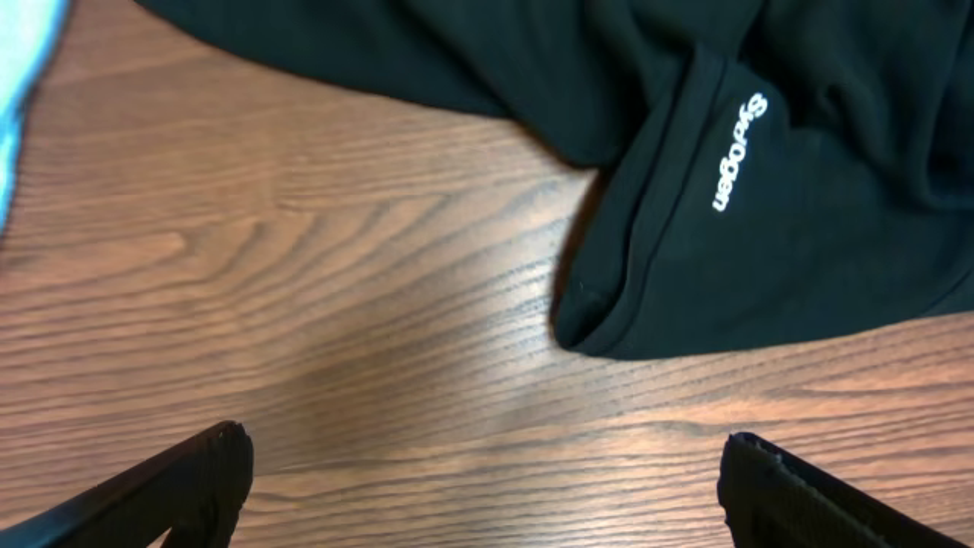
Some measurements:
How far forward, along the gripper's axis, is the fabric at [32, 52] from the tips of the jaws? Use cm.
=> Around 19.5 centimeters to go.
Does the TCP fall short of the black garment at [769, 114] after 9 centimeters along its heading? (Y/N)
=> Y
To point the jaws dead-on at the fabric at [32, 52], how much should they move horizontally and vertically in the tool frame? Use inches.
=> Go 8.9 inches left and 2.5 inches up.
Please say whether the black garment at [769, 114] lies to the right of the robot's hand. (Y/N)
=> Y
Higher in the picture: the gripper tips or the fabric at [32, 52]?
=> The fabric at [32, 52] is higher in the picture.
